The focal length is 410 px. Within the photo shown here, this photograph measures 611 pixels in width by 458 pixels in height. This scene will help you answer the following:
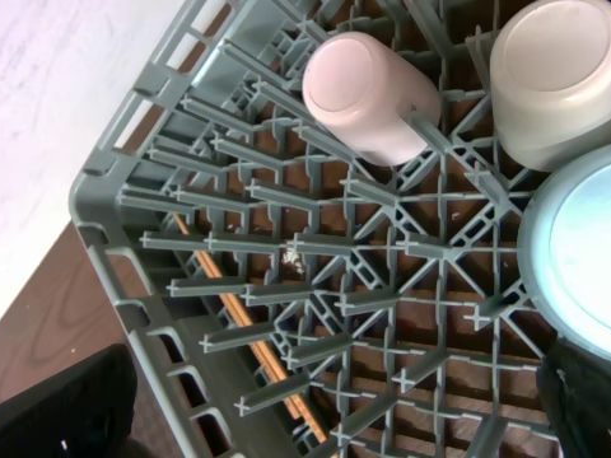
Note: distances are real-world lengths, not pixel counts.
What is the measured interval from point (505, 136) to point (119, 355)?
0.231 meters

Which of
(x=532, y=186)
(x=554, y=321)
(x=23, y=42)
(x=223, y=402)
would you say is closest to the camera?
(x=554, y=321)

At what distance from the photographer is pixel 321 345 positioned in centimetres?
30.5

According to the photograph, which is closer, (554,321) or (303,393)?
(554,321)

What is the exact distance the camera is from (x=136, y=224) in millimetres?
438

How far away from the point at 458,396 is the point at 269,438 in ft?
0.511

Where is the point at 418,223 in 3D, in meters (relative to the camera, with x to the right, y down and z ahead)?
(0.084, -0.004, 0.303)

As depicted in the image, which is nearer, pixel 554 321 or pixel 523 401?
pixel 523 401

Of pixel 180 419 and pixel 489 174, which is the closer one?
pixel 489 174

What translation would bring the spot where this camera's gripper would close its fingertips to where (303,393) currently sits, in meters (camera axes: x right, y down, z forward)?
(-0.007, 0.101, 0.245)

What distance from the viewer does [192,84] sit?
0.388 metres

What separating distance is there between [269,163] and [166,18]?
0.216 meters

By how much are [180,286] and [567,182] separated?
0.277m

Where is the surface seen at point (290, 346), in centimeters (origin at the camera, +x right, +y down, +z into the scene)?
(-1.2, 10.0, 35.1)

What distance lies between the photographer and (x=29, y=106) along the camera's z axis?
442 mm

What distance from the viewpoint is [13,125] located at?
0.447 meters

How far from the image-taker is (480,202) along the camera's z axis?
0.930 ft

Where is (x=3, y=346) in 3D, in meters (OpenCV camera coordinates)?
(-0.460, 0.180, 0.655)

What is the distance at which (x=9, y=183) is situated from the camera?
1.630 ft

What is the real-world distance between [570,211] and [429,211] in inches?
4.89

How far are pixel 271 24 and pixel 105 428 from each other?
368 millimetres

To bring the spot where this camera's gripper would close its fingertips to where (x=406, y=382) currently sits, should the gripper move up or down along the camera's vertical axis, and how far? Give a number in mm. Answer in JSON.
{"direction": "down", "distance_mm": 49}

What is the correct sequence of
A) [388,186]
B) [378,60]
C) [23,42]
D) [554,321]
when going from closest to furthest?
[554,321]
[378,60]
[388,186]
[23,42]

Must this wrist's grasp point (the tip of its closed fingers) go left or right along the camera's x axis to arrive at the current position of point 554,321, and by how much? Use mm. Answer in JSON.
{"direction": "right", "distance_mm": 118}

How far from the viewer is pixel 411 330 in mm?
307

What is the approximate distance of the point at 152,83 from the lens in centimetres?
36.8

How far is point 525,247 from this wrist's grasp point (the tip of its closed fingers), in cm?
15.6
